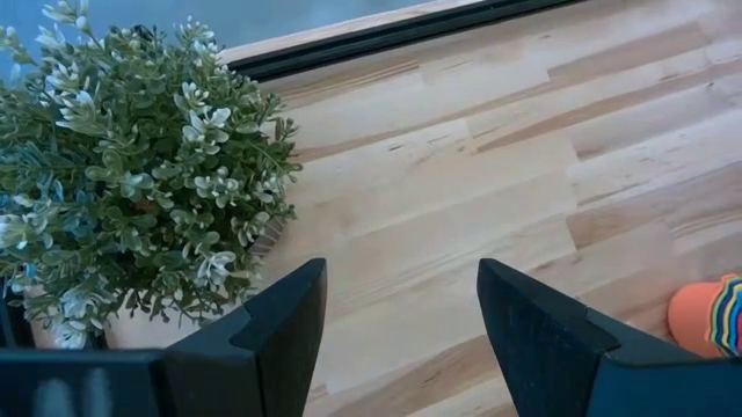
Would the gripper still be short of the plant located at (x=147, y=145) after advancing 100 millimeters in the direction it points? no
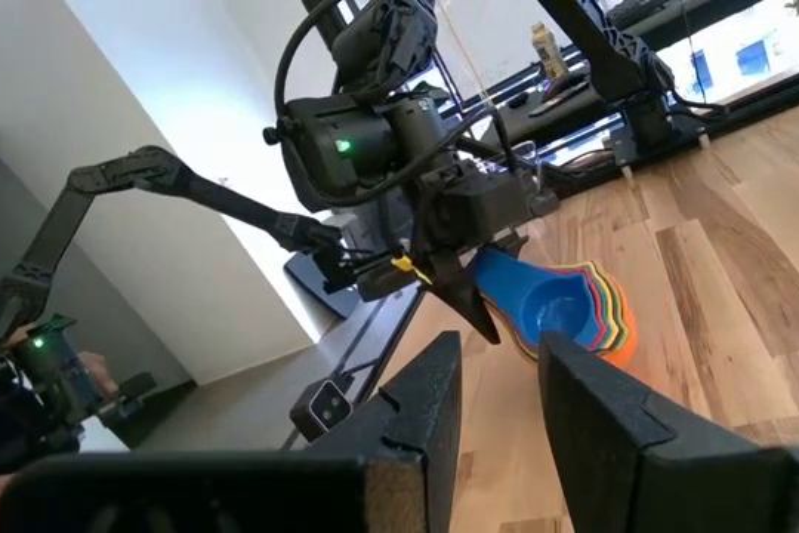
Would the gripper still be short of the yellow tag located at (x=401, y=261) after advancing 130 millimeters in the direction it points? yes
